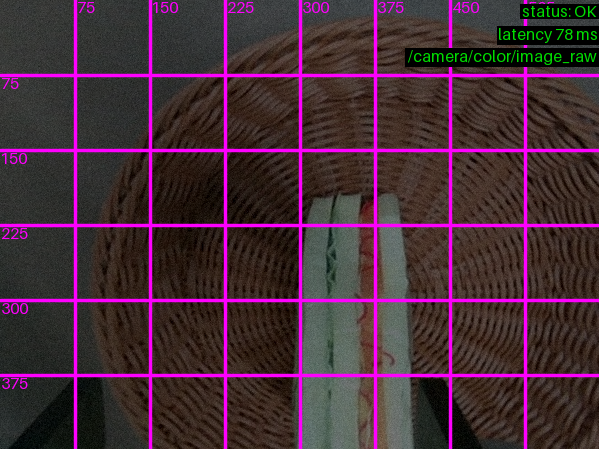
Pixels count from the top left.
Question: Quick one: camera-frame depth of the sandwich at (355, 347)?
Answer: 24.2 cm.

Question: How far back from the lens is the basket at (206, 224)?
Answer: 30.8 cm.

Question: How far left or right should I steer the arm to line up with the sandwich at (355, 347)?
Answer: Right: 3.6 cm.

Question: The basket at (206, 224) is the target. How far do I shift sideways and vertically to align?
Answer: Left: 4.3 cm and up: 2.3 cm.

